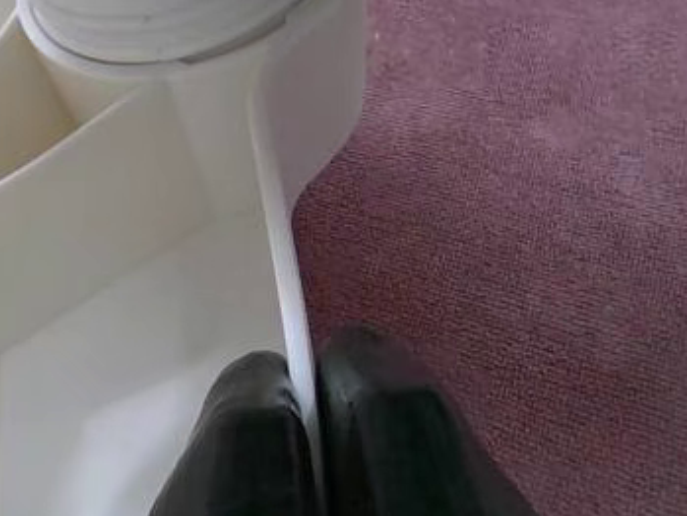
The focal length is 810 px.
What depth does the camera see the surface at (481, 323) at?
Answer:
Maybe 173 mm.
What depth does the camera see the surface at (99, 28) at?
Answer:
Maybe 117 mm.
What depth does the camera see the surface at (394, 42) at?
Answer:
Maybe 222 mm.
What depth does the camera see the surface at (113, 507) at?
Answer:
Maybe 126 mm.
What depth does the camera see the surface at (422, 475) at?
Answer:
Maybe 65 mm.
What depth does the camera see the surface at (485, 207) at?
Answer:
Maybe 190 mm.
